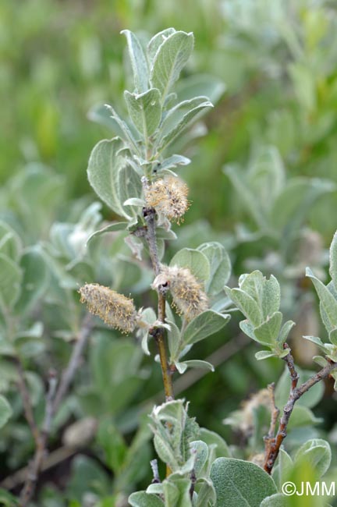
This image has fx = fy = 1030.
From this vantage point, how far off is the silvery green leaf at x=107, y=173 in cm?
40.5 centimetres
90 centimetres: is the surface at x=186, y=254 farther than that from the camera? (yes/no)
no
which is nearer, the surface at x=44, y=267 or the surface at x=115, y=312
the surface at x=115, y=312
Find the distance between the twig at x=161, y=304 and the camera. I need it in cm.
37.2 centimetres
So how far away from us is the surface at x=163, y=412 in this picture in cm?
35.1 centimetres
